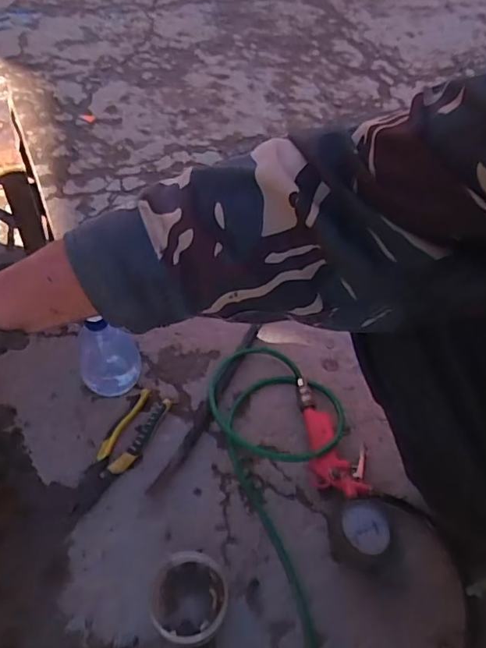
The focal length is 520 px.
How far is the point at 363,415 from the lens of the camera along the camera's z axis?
2.362ft

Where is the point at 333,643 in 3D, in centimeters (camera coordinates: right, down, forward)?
(9.5, 33.7, 55.3)

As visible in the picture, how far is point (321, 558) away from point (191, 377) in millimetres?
299

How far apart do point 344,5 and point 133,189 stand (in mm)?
1055

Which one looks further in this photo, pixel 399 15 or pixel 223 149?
pixel 399 15

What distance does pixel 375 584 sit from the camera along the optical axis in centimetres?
58.6

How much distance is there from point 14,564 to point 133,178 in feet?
2.46

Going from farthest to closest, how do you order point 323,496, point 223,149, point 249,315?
1. point 223,149
2. point 323,496
3. point 249,315

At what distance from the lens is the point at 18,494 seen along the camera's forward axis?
64.1cm

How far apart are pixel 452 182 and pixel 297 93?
3.838ft

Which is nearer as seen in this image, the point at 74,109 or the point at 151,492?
the point at 151,492

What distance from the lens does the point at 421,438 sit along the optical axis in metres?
0.44

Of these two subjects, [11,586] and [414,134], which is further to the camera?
[11,586]

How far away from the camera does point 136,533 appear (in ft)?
2.02

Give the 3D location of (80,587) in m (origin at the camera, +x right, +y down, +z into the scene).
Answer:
(-0.183, 0.297, 0.585)

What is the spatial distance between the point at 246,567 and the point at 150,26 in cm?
151.9

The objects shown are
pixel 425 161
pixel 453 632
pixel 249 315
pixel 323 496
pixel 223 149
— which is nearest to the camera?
pixel 425 161

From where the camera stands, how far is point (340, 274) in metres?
0.35

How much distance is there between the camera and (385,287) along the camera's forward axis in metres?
0.34

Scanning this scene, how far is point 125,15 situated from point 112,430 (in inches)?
55.62

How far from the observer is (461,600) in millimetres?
576

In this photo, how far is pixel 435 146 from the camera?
10.80 inches

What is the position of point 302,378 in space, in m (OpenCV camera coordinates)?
(0.086, 0.079, 0.756)
